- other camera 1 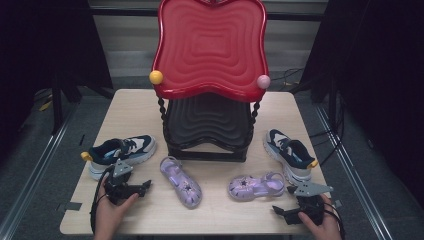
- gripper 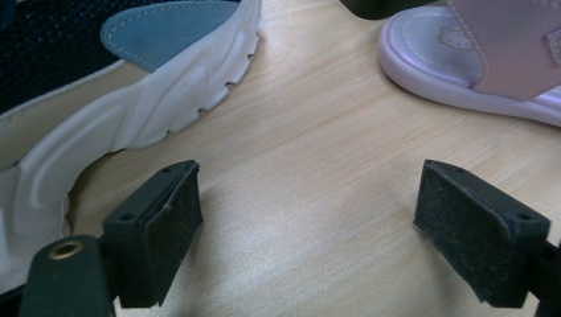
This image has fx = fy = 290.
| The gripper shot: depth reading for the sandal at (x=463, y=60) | 124mm |
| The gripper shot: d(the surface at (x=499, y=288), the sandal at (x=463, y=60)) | 100mm |
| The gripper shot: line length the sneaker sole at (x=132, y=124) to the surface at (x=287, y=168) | 60mm |
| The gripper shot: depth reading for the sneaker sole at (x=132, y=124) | 105mm |
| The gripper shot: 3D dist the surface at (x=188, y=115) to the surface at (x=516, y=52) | 127mm |
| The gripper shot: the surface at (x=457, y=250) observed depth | 75mm |
